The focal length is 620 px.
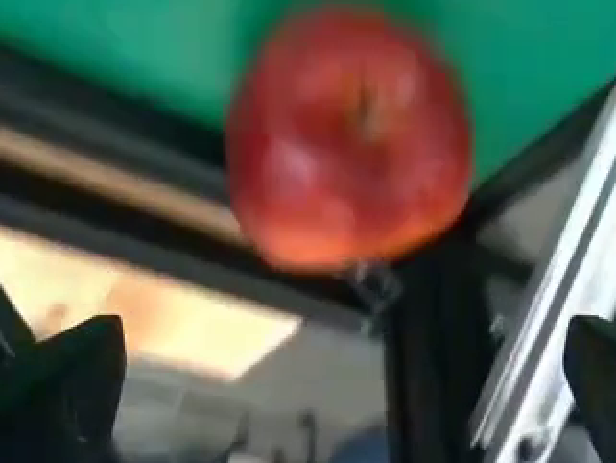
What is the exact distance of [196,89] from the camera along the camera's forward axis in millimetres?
203

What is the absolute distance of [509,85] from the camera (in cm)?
20.3

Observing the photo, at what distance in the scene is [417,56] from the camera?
0.156 m

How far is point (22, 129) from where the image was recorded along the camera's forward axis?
0.194 meters

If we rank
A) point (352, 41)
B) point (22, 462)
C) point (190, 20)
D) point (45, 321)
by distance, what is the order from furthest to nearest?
point (45, 321)
point (190, 20)
point (352, 41)
point (22, 462)

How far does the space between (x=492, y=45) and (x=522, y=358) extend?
0.094 metres

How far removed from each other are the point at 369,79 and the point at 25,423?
0.368 feet

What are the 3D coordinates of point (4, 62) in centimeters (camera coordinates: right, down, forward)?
(-9.2, -5.1, 18.6)

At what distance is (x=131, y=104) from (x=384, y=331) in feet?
0.390

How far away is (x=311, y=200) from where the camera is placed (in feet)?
0.510

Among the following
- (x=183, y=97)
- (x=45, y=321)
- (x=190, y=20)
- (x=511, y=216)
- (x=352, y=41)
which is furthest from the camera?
(x=45, y=321)

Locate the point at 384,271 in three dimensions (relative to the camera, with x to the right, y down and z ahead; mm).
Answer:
(29, 15, 238)

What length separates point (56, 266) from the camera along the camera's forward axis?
29.0cm

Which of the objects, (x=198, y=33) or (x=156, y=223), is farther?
(x=156, y=223)

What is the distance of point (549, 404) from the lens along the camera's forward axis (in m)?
0.172

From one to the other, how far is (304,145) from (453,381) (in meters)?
0.101

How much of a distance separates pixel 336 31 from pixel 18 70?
0.100 metres

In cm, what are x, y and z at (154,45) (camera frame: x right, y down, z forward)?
(-4.7, -5.7, 19.0)

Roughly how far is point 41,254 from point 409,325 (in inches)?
6.72

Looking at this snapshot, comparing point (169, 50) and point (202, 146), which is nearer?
point (169, 50)

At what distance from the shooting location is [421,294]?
23.2 centimetres

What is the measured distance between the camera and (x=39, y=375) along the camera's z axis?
0.079 metres

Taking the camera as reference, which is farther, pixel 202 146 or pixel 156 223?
pixel 156 223
